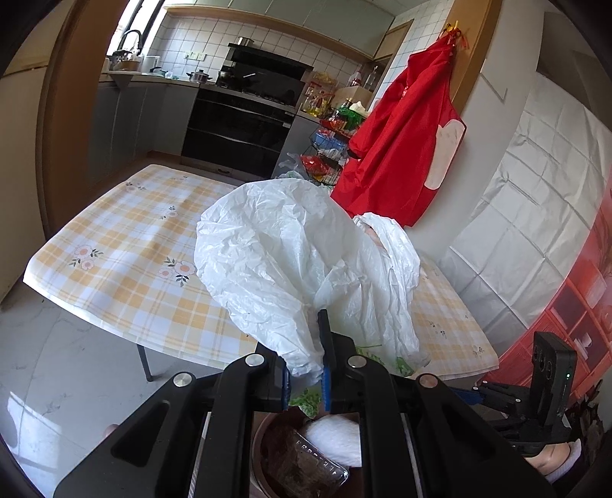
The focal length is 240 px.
nearest pick (the spot at pixel (x=316, y=84), the spot at pixel (x=483, y=300)): the spot at pixel (x=483, y=300)
the spot at pixel (x=489, y=281) camera depth: 80 cm
farther from camera (the spot at pixel (x=339, y=159) vs the spot at pixel (x=455, y=224)): the spot at pixel (x=339, y=159)
nearest to cam (the spot at pixel (x=122, y=214)|the spot at pixel (x=135, y=294)): the spot at pixel (x=135, y=294)
the spot at pixel (x=135, y=294) / the spot at pixel (x=122, y=214) distance: 24 cm
